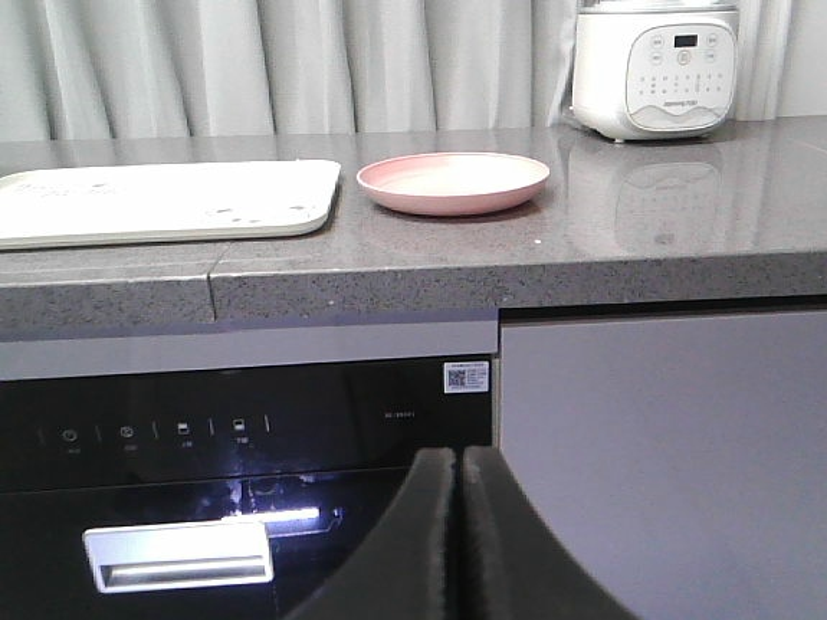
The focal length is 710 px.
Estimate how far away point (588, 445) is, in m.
0.66
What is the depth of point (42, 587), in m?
0.68
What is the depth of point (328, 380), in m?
0.61
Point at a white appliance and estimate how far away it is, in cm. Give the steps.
Pixel: (653, 78)
Opposite edges: (574, 70), (735, 70)
Span in pixels = 735 - 574 = 161 px
True span ≈ 21.9 cm
Distance from the camera = focal length · true span / span in pixels = 710 · 21.9 / 161 = 96.6 cm
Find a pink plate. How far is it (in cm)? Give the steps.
Pixel: (426, 183)
Opposite edges: (360, 184), (544, 184)
Span in pixels = 544 - 360 = 184 px
True span ≈ 19.1 cm
Distance from the camera = focal length · true span / span in pixels = 710 · 19.1 / 184 = 73.7 cm
